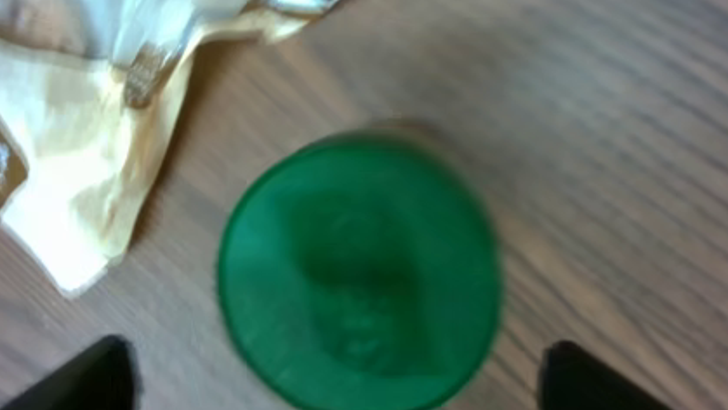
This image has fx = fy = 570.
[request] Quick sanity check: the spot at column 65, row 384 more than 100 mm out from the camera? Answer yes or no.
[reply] no
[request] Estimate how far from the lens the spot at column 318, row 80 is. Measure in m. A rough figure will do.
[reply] ~0.20 m
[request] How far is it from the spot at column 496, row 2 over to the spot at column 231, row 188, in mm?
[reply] ~118 mm
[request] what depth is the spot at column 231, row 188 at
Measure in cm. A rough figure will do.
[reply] ~22 cm
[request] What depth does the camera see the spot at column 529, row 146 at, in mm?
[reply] ~197 mm
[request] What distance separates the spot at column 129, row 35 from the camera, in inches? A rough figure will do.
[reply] ~7 in
